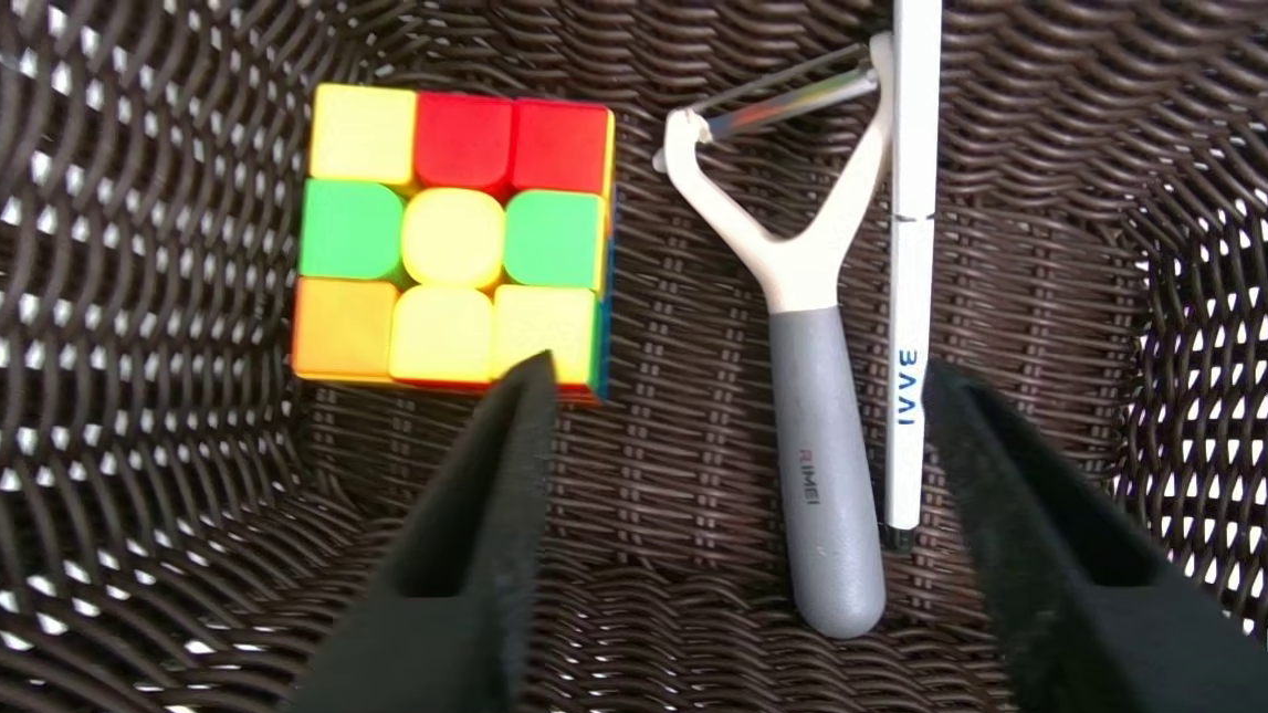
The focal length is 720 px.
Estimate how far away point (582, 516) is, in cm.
19.5
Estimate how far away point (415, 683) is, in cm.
6.9
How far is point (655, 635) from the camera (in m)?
0.17
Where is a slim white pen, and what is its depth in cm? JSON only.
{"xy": [911, 278], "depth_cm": 16.6}
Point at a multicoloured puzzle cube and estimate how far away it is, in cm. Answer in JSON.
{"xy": [451, 238], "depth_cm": 13.4}
